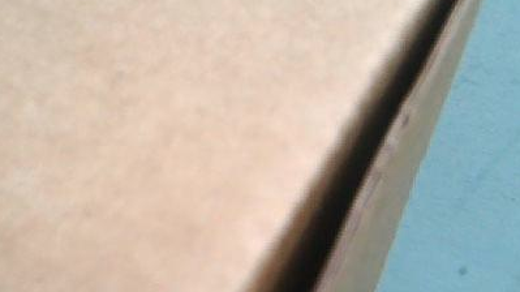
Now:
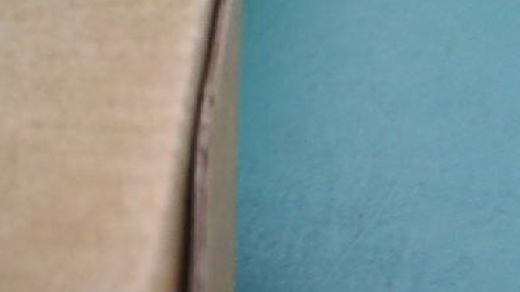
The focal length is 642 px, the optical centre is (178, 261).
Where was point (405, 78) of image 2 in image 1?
out of view
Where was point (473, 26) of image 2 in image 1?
out of view
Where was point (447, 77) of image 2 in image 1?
out of view
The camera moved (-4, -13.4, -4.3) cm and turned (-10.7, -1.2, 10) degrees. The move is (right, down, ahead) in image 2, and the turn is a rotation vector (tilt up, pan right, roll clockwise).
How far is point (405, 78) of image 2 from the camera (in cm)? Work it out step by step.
Match in image 1: out of view, so can't triangulate
Depth by eye ≈ 33.6 cm
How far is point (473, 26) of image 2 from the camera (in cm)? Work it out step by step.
Match in image 1: out of view, so can't triangulate
Depth by eye ≈ 33.5 cm
